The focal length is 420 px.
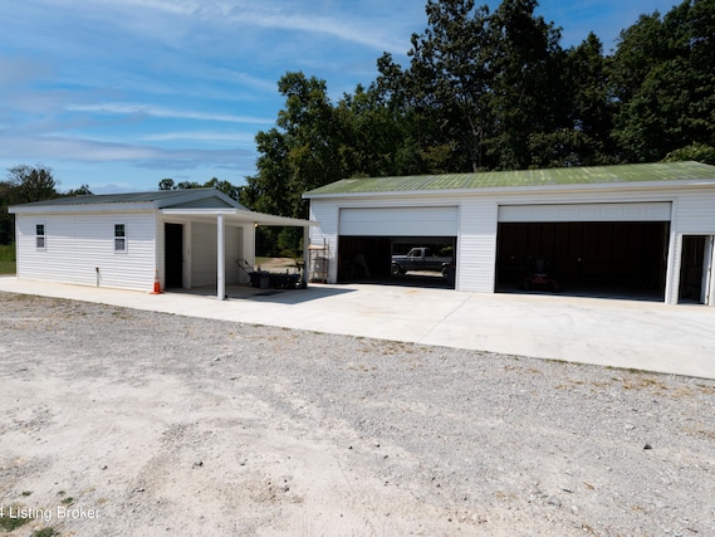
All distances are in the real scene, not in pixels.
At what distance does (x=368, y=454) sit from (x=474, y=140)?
32.1 metres

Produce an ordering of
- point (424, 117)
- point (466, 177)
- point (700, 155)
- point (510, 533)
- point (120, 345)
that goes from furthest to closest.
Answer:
1. point (424, 117)
2. point (700, 155)
3. point (466, 177)
4. point (120, 345)
5. point (510, 533)

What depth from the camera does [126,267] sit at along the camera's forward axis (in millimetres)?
13598

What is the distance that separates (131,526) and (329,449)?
58.3 inches

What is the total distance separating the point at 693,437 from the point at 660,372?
2251 millimetres

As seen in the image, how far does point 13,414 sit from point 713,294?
15767 millimetres

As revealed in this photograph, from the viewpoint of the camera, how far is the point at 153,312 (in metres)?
9.70

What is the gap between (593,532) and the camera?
2458 millimetres

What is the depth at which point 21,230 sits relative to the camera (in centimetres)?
1623

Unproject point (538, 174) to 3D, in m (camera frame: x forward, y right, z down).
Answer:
(15.73, 6.85, -3.57)

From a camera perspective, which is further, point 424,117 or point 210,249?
point 424,117

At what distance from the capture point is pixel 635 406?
4481 millimetres

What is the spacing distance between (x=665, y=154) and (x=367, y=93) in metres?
21.0

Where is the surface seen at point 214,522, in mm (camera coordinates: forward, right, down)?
(2509, -859, 1522)

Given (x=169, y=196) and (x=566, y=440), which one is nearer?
(x=566, y=440)

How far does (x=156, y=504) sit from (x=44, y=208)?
53.8 ft

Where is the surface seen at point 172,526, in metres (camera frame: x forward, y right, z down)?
(2.45, -1.08, 1.51)

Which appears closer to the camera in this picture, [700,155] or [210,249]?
[210,249]

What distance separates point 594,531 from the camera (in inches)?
97.3

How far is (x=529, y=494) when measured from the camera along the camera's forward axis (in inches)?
112

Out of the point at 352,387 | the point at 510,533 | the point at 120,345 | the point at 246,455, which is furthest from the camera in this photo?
the point at 120,345

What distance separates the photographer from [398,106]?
111 ft

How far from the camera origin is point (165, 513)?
8.43ft
